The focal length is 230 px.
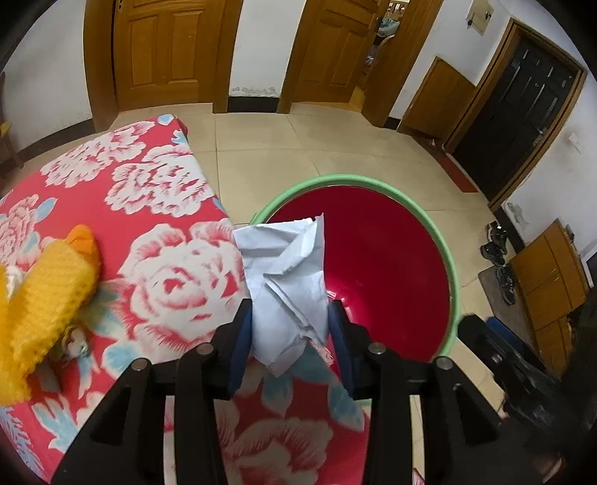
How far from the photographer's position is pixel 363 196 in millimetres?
278

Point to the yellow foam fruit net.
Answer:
(45, 299)

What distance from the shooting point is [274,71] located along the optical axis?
115.7cm

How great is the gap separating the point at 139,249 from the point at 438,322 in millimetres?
295

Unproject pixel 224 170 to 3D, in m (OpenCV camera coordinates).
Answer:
(-0.336, -0.361, 1.004)

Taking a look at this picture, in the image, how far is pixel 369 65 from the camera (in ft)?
6.504

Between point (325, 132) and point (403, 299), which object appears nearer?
point (403, 299)

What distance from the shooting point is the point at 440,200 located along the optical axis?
1.334m

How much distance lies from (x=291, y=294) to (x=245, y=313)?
0.025 m

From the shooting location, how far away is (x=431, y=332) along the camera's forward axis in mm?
215

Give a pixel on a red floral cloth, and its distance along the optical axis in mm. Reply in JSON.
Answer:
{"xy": [161, 187], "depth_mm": 175}

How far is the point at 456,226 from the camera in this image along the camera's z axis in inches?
48.26

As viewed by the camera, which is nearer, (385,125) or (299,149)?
(299,149)

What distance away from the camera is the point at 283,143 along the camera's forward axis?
4.025ft

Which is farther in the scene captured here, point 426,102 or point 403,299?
point 426,102

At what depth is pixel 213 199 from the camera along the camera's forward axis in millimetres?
180

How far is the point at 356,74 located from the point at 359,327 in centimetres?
233.6

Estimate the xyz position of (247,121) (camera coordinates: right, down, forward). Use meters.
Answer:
(-0.311, -0.802, 1.294)

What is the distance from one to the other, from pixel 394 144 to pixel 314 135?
30.01 inches
